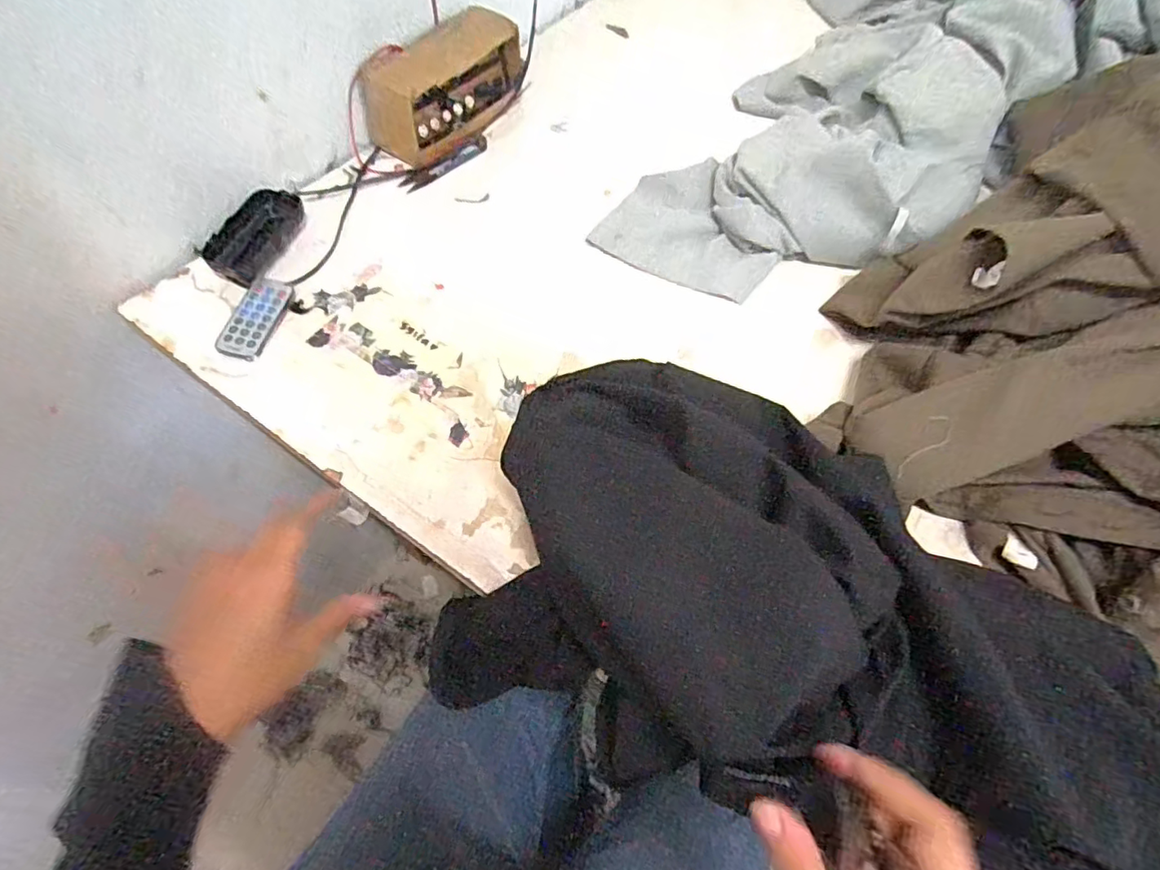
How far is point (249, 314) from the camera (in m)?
0.50
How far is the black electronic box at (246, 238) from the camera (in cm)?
54.8
